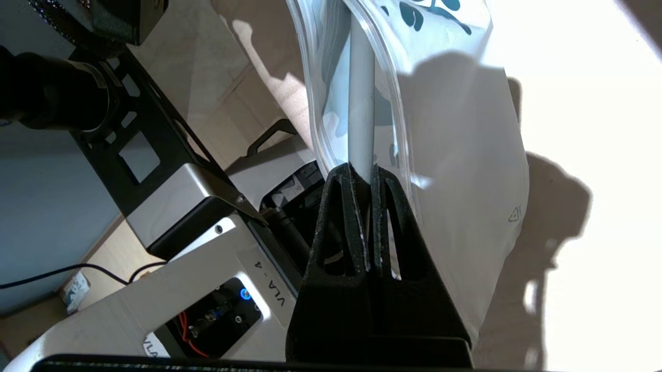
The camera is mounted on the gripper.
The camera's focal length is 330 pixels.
**Which of these two is further from the camera: the surface at [582, 17], the surface at [281, 122]?**
surface at [281, 122]

**Does the surface at [152, 292] lie beyond 5 inches of the camera? True or false?**
True.

**Which of the surface at [652, 172] or the surface at [42, 319] is the shorter distance from the camera?**
surface at [652, 172]

